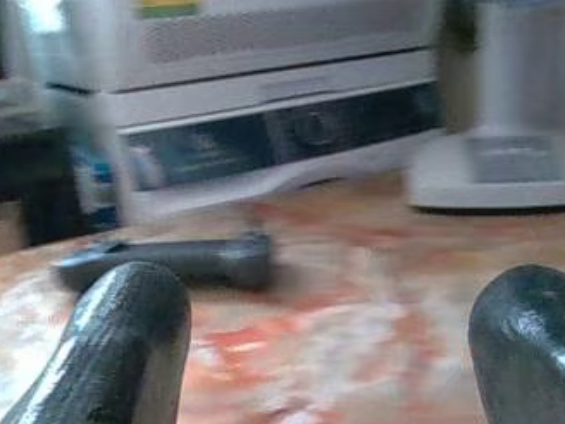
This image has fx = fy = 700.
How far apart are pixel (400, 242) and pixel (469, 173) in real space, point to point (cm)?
14.0
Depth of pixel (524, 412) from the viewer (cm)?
8.3
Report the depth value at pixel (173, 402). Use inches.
3.7
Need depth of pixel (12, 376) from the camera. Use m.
0.516
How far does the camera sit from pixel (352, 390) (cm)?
45.3
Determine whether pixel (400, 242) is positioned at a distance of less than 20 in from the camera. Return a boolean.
false
